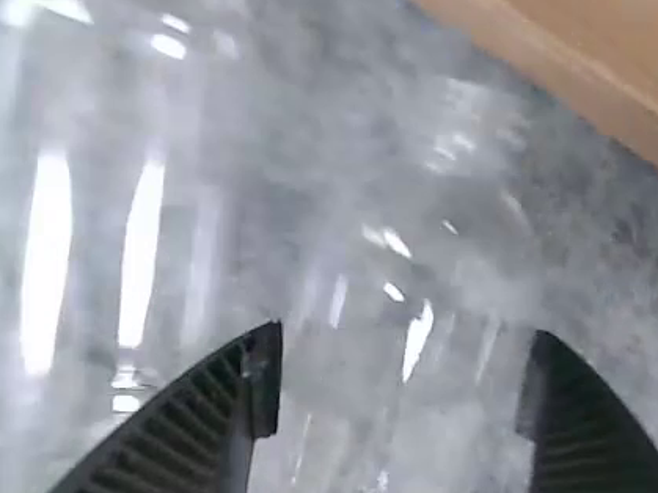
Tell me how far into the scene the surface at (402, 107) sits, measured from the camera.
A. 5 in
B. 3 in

A.

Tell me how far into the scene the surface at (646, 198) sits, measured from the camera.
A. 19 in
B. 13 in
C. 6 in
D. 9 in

C.

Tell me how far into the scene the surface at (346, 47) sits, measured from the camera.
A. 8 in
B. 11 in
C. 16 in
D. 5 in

D.

